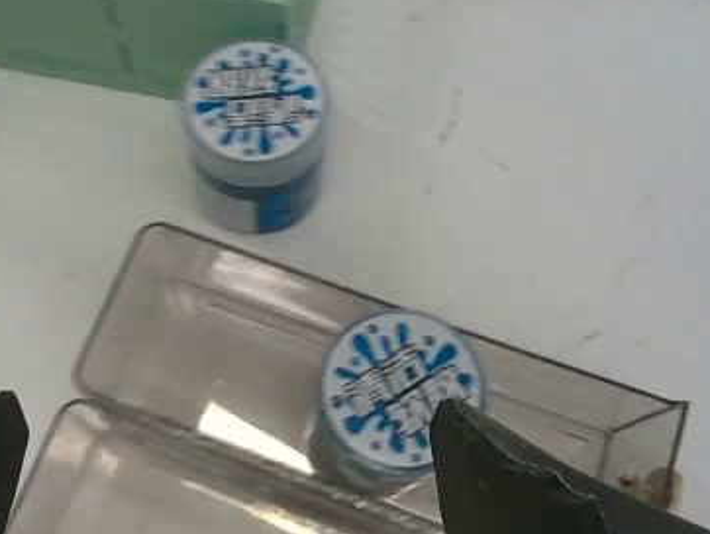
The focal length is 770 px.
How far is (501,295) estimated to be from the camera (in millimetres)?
384

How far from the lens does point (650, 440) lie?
1.195 ft

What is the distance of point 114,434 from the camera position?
34.0cm

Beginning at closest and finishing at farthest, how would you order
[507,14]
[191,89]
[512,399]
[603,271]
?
[191,89]
[512,399]
[603,271]
[507,14]

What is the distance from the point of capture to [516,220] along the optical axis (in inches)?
15.76

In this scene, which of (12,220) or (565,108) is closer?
(12,220)

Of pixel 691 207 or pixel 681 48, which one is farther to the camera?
pixel 681 48

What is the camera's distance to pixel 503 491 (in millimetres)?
111

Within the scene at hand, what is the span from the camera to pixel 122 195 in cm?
38.5

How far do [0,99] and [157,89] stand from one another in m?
0.086

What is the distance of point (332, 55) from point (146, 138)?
110mm

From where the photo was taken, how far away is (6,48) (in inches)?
15.32

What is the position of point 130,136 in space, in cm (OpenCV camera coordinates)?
(-11.8, -6.8, 39.8)

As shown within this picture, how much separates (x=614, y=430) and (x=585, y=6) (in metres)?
0.236

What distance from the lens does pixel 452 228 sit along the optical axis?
1.297ft

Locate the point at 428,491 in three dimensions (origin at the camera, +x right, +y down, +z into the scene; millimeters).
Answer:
(33, 101, 343)

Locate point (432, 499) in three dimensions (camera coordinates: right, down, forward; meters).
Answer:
(0.034, 0.104, 0.341)

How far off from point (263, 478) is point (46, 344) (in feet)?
0.403

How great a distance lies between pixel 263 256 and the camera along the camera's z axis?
381 millimetres

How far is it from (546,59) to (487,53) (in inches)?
1.25

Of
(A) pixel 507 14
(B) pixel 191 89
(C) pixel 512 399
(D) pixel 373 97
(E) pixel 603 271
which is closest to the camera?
(B) pixel 191 89

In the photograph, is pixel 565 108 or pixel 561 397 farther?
pixel 565 108

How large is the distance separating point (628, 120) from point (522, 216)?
8.2 centimetres
